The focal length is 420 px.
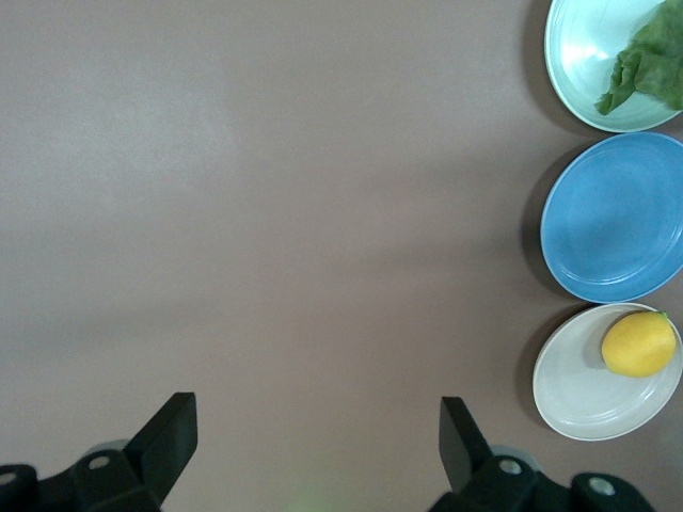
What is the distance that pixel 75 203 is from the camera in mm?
441

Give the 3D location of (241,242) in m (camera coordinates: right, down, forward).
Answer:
(-0.116, -0.020, 0.465)

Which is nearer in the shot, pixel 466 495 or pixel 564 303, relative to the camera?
pixel 466 495

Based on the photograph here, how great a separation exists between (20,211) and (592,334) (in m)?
0.681

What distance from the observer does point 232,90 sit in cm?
42.3

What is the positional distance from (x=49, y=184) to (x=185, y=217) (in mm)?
143

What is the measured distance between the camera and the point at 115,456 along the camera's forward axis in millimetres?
107

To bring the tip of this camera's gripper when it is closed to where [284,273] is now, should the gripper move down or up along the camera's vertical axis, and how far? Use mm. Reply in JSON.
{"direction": "up", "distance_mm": 47}

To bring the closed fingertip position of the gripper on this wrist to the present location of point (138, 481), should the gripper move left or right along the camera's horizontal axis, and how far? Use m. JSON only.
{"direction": "left", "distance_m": 0.037}

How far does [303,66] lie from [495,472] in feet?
1.360

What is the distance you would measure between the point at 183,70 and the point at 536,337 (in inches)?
20.14

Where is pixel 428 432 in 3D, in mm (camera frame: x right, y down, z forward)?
(112, 230, 549)

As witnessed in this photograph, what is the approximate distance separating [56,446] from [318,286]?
0.392 meters

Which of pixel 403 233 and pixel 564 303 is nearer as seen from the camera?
pixel 403 233

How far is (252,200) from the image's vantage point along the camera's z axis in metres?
0.454

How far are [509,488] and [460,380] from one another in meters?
0.460

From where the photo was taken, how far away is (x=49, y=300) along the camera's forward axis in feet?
1.533

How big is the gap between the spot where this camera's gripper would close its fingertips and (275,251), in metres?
0.322

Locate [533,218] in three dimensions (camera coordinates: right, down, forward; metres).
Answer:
(0.220, -0.050, 0.482)

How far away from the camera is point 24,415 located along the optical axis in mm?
503

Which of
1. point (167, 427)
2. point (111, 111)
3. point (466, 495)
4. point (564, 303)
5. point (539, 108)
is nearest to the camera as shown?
point (466, 495)

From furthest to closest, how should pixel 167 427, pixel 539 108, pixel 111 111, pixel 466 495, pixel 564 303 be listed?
pixel 564 303 > pixel 539 108 > pixel 111 111 > pixel 167 427 > pixel 466 495

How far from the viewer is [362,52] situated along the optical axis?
42.3 centimetres

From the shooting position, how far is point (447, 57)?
0.430 m

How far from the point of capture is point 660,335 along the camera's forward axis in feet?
1.551

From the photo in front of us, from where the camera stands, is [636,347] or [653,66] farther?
[636,347]

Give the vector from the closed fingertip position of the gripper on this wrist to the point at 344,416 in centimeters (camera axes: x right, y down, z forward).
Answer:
(0.9, 14.0, 37.0)
